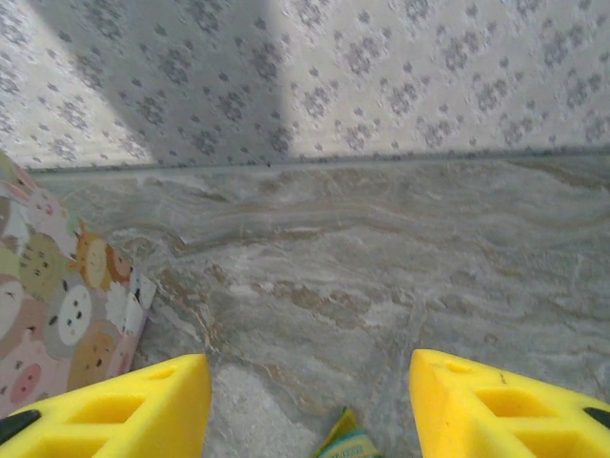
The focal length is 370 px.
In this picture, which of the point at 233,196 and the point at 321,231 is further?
the point at 233,196

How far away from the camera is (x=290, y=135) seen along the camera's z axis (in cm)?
55.5

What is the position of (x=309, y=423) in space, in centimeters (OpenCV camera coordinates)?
(0.3, 20.0, 38.3)

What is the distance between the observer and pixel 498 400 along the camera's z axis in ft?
0.235

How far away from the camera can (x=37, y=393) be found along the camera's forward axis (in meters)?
0.281

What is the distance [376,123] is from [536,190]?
0.243 m

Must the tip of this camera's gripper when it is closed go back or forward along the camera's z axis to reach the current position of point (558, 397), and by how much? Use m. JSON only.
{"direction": "back", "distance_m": 0.027}

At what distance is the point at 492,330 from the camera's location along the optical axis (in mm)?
420

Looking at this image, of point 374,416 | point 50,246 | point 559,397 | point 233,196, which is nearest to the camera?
point 559,397

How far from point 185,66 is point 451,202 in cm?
39.5

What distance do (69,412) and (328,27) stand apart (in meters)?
0.444

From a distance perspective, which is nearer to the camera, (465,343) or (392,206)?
(465,343)

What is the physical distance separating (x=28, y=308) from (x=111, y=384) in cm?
25.5

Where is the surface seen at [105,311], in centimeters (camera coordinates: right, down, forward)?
(-20.0, 8.2, 36.7)

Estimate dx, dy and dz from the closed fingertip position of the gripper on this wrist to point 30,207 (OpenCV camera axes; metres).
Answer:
(-0.213, -0.052, 0.190)

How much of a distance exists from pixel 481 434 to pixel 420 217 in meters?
0.472

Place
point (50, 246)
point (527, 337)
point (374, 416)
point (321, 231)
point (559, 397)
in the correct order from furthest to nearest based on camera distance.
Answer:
point (321, 231), point (527, 337), point (374, 416), point (50, 246), point (559, 397)

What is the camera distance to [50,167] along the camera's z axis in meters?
0.622

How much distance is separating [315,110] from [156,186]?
0.269 meters

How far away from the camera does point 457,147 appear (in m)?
0.565

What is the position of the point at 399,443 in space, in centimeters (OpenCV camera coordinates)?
(9.3, 21.3, 36.7)

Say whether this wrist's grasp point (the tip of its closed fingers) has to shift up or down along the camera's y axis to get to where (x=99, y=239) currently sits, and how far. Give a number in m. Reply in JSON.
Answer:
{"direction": "up", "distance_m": 0.025}

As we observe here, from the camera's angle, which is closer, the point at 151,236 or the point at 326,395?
the point at 326,395

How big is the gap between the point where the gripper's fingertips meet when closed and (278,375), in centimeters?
34.3

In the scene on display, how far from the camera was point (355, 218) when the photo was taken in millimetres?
517

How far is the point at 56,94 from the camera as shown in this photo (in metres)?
0.500

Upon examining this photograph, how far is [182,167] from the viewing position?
61.2cm
